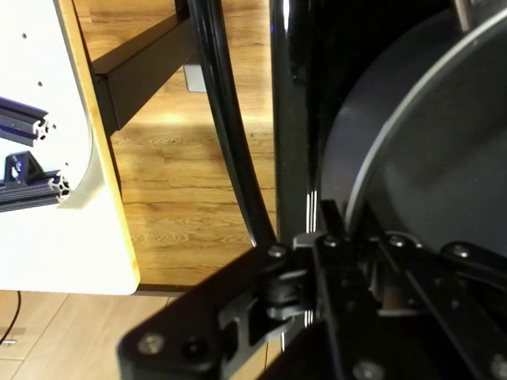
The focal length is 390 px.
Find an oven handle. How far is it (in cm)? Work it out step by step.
Location: (228, 111)
Edge pixels: (215, 127), (242, 121)
Size in pixels = √((242 − 215)² + (127 − 121)²) = 28 px
Real size ≈ 2.3 cm
Depth = focal length × real size ÷ size in pixels = 390 × 2.3 ÷ 28 = 32.0 cm
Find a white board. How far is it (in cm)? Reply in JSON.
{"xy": [41, 248], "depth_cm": 45.5}
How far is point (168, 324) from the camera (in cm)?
9.0
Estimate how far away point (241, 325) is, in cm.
10.3
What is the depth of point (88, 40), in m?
1.10
